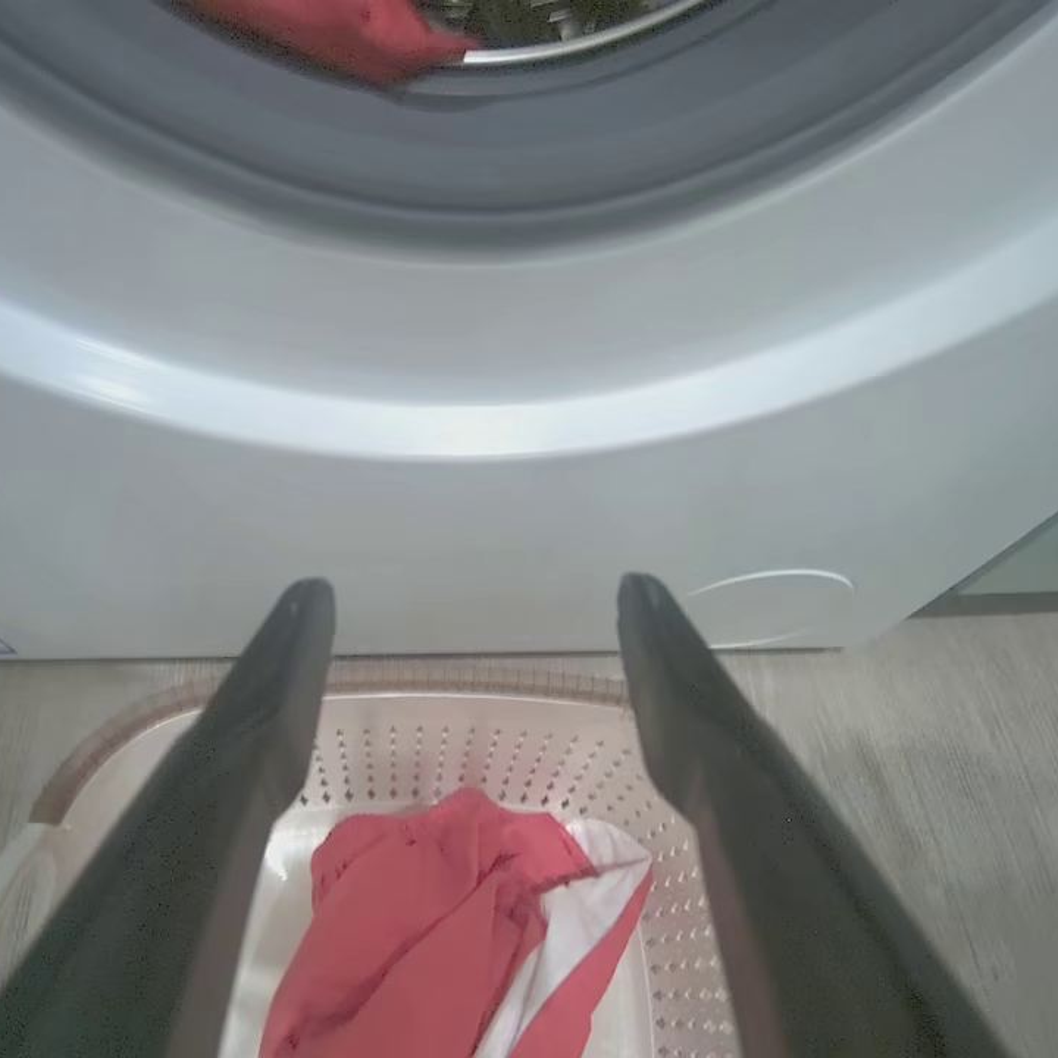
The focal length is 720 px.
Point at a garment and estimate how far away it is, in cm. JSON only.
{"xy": [428, 926], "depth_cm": 32.3}
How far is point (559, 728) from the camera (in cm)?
35.7
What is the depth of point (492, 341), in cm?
26.4
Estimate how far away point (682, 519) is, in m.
0.342
